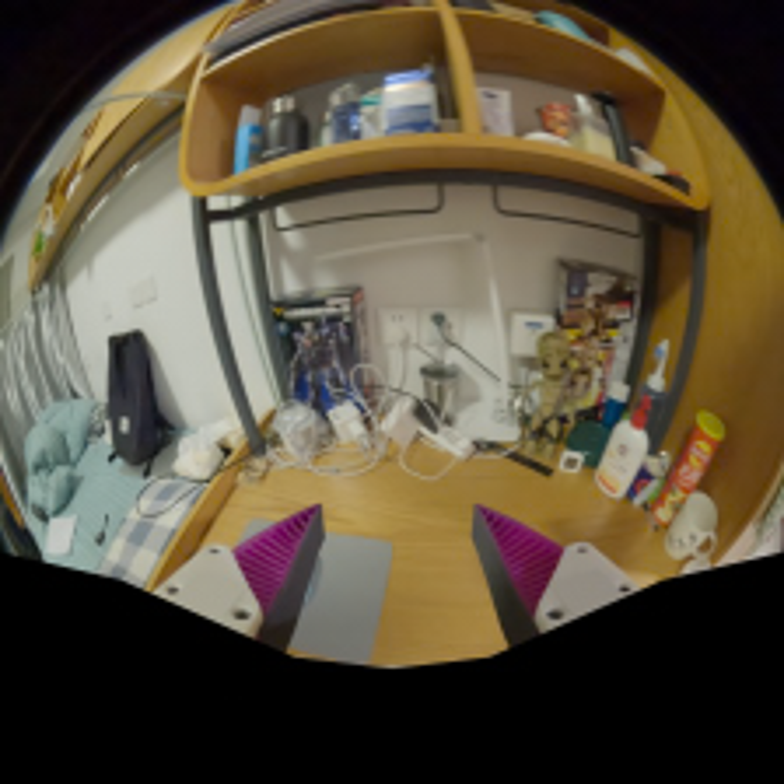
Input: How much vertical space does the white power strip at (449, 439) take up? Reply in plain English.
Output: I'd say 3.9 centimeters.
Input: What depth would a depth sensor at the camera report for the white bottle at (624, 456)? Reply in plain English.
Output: I'd say 39.4 centimeters.
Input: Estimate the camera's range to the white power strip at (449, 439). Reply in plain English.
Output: Close to 59.0 centimeters.
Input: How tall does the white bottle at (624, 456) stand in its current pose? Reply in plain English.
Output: Its top is 15.2 centimeters up.
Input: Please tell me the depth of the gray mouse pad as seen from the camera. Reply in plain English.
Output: It's 33.0 centimeters away.
